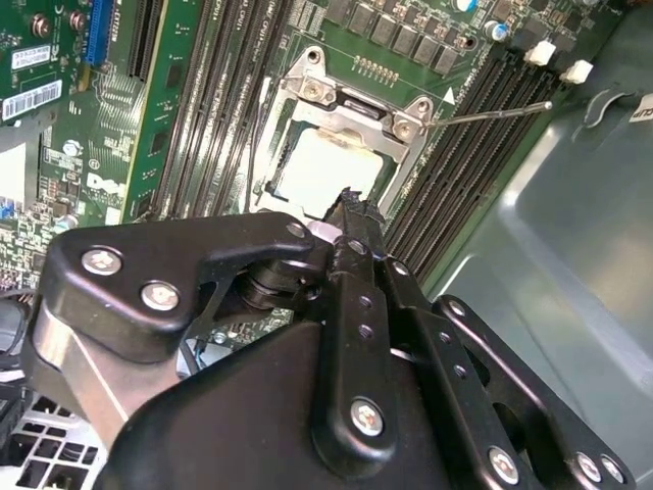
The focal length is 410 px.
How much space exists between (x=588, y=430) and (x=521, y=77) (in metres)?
0.154

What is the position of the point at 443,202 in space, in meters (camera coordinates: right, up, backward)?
(0.064, 0.022, -0.219)

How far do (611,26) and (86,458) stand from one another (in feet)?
1.178

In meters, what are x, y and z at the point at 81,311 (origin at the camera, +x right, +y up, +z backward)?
(-0.039, -0.011, -0.065)

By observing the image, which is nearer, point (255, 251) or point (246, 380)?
point (246, 380)

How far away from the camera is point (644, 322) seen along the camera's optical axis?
0.133 m

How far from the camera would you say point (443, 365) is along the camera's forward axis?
82 millimetres

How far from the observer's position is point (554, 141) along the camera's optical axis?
0.199 metres

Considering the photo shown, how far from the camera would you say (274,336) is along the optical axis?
0.079m

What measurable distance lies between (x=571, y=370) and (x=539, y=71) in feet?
0.418

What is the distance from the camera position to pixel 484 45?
0.585 ft

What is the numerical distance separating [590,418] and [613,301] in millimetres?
42

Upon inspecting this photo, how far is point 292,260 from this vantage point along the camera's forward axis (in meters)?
0.109

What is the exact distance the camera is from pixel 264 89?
0.601ft

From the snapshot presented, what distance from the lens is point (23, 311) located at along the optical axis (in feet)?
0.800

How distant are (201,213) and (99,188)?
5.3 centimetres

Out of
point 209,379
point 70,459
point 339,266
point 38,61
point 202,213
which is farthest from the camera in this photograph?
point 70,459

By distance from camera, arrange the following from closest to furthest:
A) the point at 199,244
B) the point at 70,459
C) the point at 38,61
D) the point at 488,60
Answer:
the point at 199,244 < the point at 38,61 < the point at 488,60 < the point at 70,459

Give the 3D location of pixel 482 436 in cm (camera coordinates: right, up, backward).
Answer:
(2.7, -3.3, -6.8)

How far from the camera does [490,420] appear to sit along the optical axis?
2.90 inches

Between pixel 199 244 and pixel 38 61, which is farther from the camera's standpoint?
pixel 38 61

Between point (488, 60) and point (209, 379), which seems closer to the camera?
point (209, 379)

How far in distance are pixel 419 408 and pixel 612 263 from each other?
0.119 m
